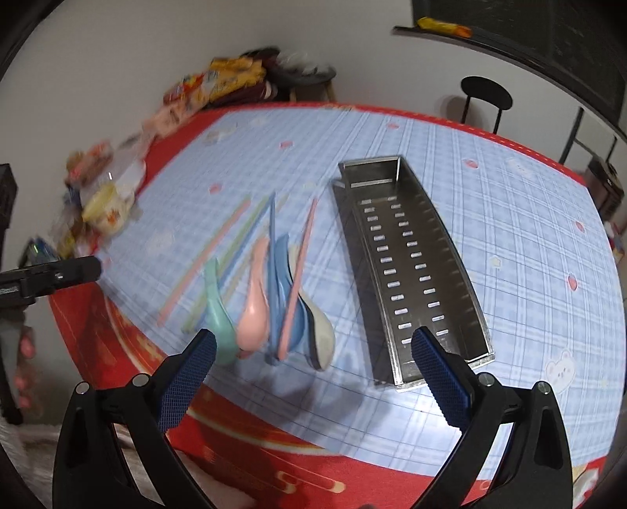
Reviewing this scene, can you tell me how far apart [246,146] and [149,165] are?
33.5 cm

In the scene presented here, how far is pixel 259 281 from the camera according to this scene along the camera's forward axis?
0.260 metres

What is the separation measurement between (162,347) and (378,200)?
1.142ft

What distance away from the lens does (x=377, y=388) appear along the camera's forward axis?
196 millimetres

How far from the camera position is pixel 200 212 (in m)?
0.368

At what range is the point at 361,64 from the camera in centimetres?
89.5

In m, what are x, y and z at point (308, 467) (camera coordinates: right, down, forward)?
(-0.003, 0.192, 0.162)

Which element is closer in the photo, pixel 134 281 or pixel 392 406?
pixel 392 406

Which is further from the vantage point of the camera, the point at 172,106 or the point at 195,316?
the point at 172,106

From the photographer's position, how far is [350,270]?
26.8 cm

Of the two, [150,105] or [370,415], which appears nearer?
[370,415]

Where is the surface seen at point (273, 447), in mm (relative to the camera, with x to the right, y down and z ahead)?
(-37, 178, 177)

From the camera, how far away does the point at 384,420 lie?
0.178 metres

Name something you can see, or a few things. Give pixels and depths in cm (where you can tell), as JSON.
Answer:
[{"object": "white spoon", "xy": [323, 333], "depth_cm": 21.5}, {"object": "black stool", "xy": [486, 98], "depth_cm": 63.7}, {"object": "blue checked cloth", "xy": [528, 243]}, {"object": "long perforated steel tray", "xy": [410, 266], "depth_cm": 25.7}]

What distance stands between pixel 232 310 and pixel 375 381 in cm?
17.2

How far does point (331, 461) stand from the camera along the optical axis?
16.3 centimetres

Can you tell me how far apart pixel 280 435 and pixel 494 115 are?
4.677 feet

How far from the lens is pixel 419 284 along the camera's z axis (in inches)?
9.60
